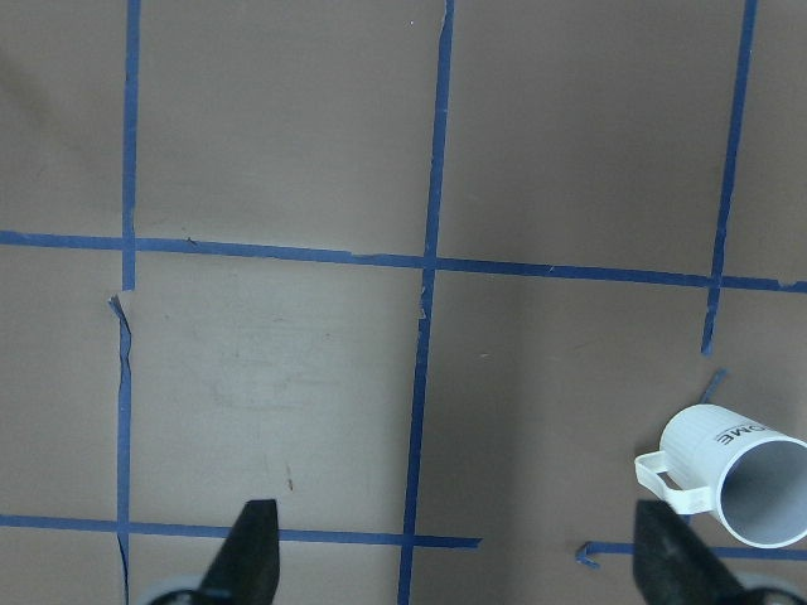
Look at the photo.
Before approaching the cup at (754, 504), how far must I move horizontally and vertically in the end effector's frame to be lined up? Right: 256 millimetres, down: 131 millimetres.
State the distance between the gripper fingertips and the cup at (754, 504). Around 404 millimetres.
